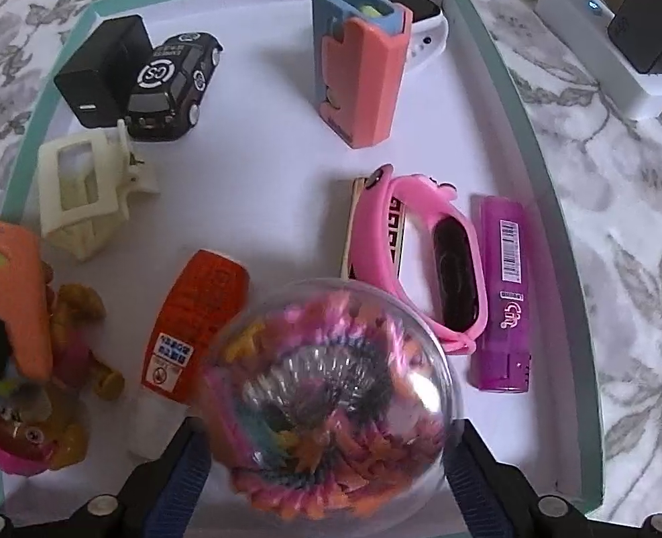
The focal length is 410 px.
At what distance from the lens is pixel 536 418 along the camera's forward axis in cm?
14.1

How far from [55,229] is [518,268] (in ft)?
0.595

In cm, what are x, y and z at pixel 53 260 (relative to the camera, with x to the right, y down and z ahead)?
(-12.8, -0.7, 16.1)

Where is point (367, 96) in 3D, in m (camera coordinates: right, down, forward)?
(0.014, -0.065, 0.146)

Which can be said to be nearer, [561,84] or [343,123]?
[343,123]

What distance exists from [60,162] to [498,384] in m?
0.199

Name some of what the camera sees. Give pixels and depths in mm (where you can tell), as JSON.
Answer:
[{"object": "teal tray", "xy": [578, 325], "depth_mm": 131}, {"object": "clear ball", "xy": [337, 412]}]

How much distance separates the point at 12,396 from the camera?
96 millimetres

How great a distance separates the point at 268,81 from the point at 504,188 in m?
0.127

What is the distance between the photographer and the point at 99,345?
14.8 centimetres

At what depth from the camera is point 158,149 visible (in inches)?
7.13

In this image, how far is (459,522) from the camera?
123 mm

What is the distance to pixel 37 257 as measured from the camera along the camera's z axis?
12.5 cm

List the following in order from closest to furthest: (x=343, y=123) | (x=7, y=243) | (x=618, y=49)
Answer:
(x=7, y=243) < (x=343, y=123) < (x=618, y=49)

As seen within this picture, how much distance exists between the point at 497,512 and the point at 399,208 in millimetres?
110

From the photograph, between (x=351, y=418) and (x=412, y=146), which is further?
(x=412, y=146)

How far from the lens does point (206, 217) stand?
168mm

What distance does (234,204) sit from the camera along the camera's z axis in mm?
170
